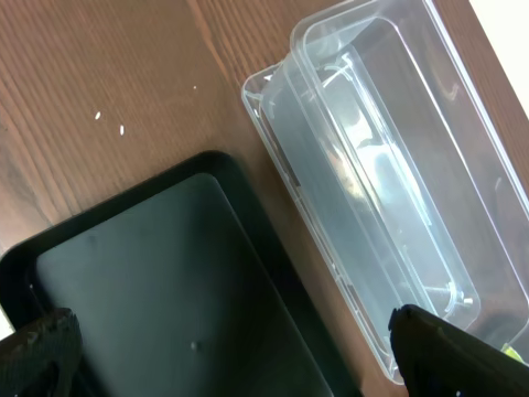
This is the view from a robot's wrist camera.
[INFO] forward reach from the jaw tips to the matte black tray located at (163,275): 163 mm.
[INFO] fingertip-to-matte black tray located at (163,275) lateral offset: Left: 56 mm.
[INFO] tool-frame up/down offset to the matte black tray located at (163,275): Down: 111 mm.
